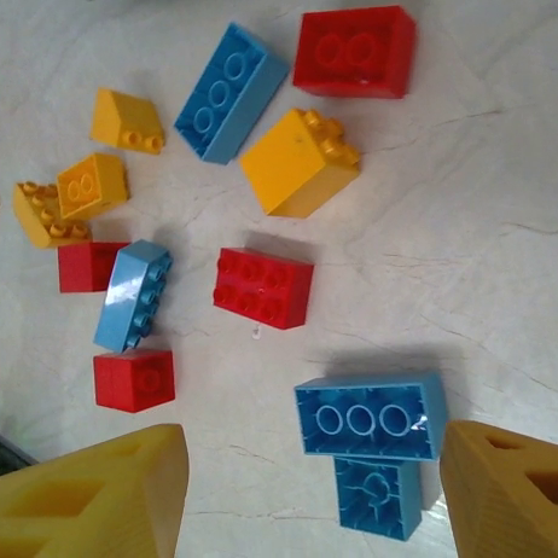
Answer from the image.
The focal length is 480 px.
To move the small red cube at (134,379) onto the spot of the yellow block at (301,164) by the shortest path, which way does it go in the image, left or right?

right

Turn the image a quarter turn anticlockwise: which of the blue brick at (239,81) or the small red cube at (134,379) is then nearer the left-hand edge?

the blue brick

In a photo editor, should I drag the small red cube at (134,379) left or right to bring it horizontally closer to the yellow block at (301,164)?

right

